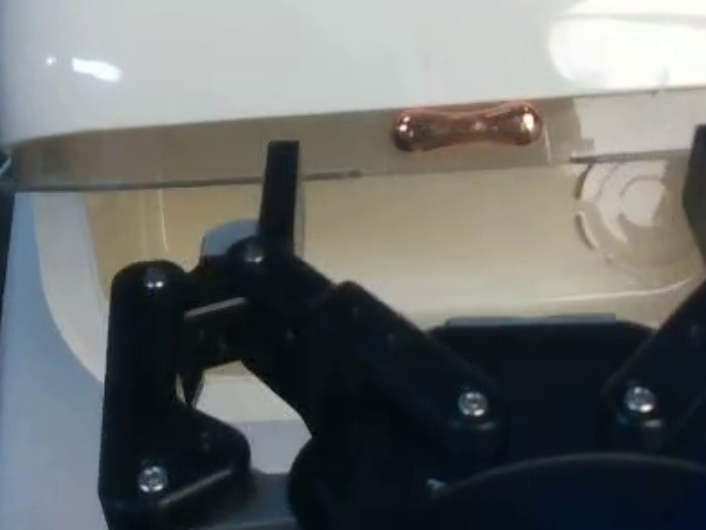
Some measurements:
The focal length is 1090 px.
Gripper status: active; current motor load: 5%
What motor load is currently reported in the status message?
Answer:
5%
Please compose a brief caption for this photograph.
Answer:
A black gripper before an open white container with a copper-coloured handle.
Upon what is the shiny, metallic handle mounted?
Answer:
The glossy white container's cover
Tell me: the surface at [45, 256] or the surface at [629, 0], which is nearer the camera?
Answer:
The surface at [629, 0], it seems.
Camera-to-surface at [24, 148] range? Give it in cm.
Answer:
That's 34.1 centimeters.
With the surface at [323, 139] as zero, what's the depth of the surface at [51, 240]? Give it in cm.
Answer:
My estimate is 13.2 centimeters.
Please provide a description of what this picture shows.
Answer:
A black robotic gripper is positioned in front of a glossy white container with a cream-coloured interior and a shiny copper-coloured handle.
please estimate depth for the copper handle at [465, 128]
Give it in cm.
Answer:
32.1 centimeters, roughly.
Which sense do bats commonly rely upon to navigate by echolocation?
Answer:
Bats that echolocate rely upon their sense of hearing.
